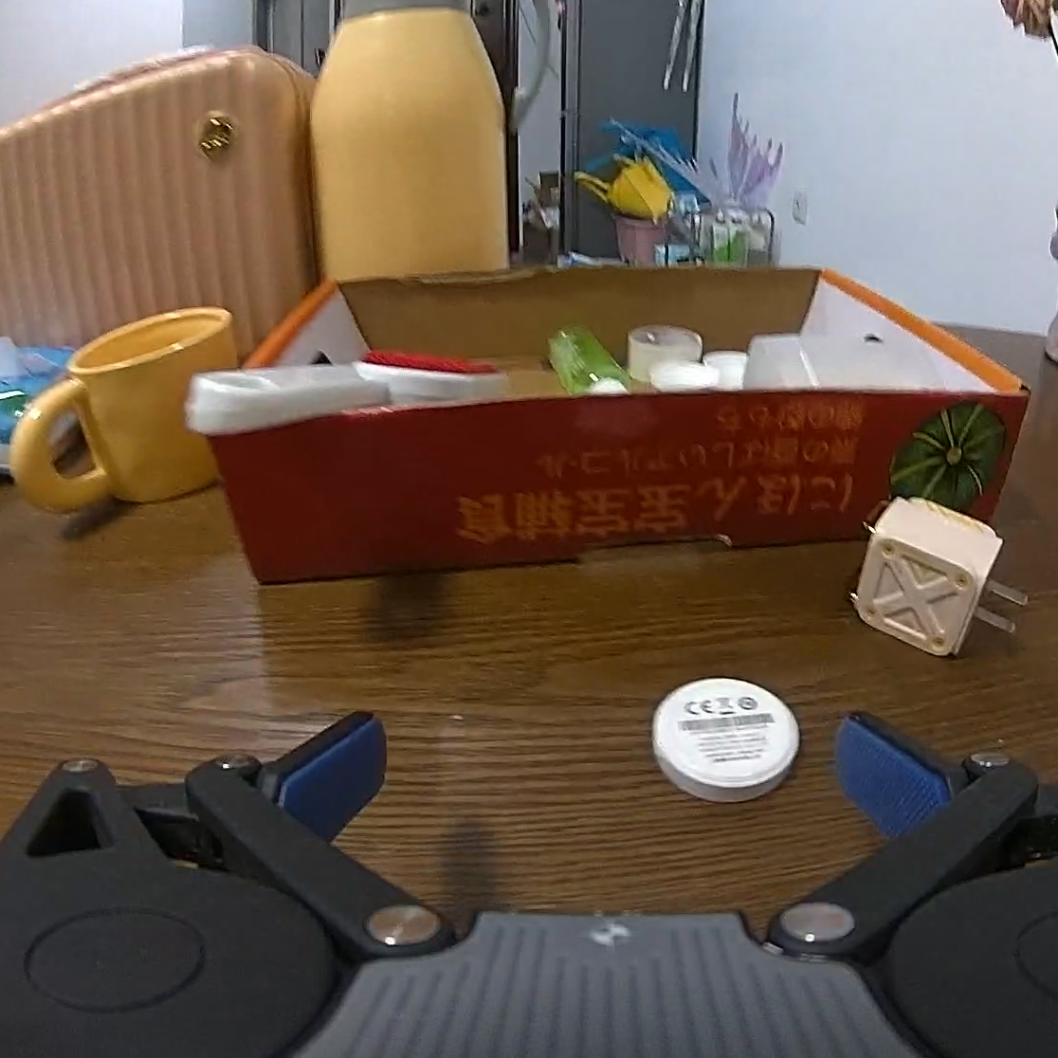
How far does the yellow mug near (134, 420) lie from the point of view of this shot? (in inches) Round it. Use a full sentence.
In this image, the depth of the yellow mug near (134, 420) is roughly 11 in.

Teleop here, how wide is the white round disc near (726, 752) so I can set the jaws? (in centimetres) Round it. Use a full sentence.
The true width of the white round disc near (726, 752) is 4 cm.

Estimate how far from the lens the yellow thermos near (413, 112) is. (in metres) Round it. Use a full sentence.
Relative to the camera, the yellow thermos near (413, 112) sits at a depth of 0.38 m.

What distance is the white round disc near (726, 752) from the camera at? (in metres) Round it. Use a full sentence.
In this image, the depth of the white round disc near (726, 752) is roughly 0.18 m.

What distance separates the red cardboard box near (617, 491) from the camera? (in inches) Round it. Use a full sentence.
The z-distance from the camera to the red cardboard box near (617, 491) is 10 in.

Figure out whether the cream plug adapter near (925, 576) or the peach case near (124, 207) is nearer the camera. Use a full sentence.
Comparing the peach case near (124, 207) with the cream plug adapter near (925, 576), the nearer to the camera is the cream plug adapter.

